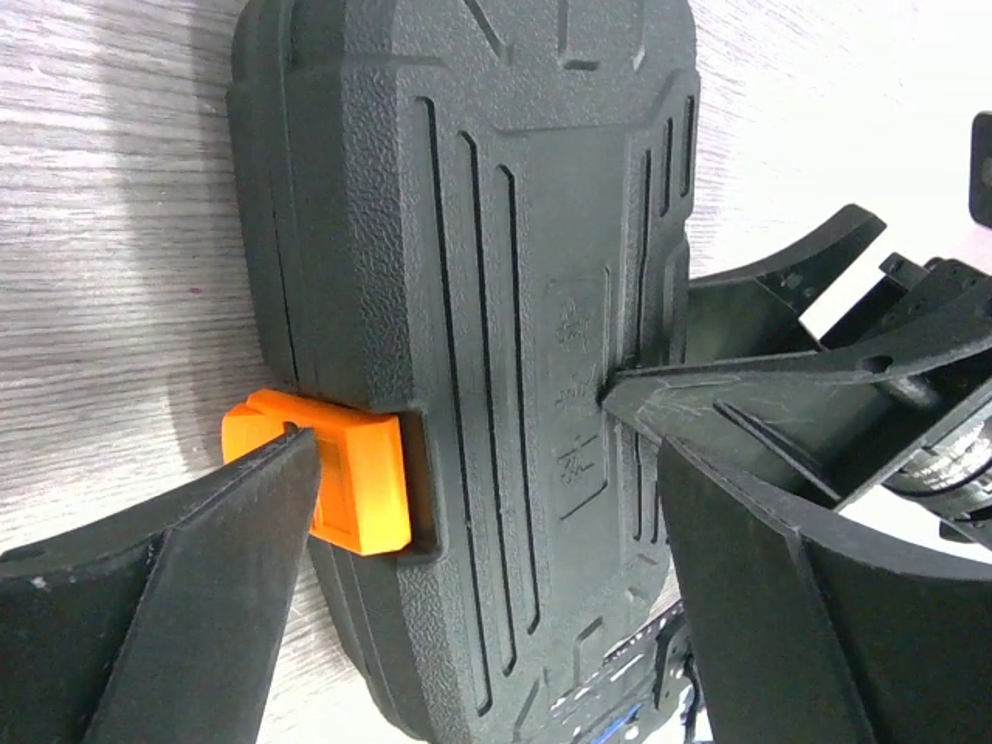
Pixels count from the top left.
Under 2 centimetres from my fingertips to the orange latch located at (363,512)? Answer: nope
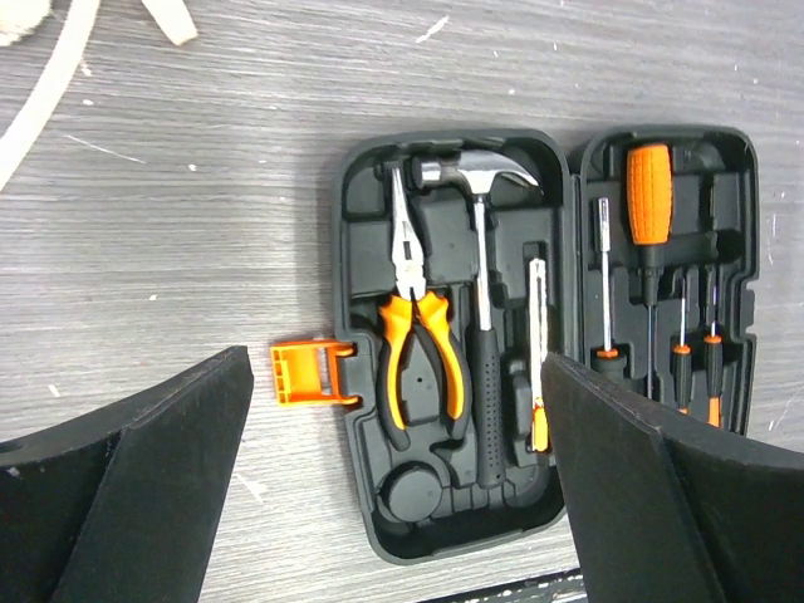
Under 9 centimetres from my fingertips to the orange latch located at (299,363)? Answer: nope
